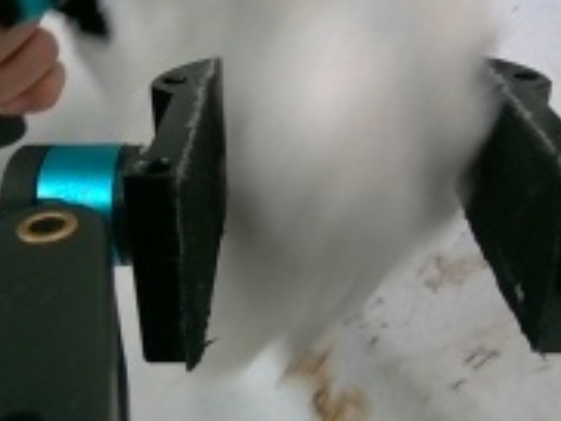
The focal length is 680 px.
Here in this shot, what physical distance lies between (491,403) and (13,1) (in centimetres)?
16.5

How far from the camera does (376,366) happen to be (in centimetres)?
19.2

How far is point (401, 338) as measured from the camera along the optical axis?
195mm

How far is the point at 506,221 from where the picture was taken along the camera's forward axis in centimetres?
9.9

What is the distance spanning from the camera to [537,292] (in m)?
0.089

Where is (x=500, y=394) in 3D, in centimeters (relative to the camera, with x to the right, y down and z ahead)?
(5.6, 4.6, 17.4)

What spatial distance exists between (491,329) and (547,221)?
0.107 meters

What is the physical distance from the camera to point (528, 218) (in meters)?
0.092

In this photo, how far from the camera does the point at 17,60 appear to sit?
267mm

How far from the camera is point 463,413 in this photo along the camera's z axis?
6.86 inches

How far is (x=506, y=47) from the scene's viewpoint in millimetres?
266

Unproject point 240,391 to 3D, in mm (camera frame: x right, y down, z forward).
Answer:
(-12, 53, 203)

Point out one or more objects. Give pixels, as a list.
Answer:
- fur ball (317,13)

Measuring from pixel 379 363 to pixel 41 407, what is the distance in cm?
15.1
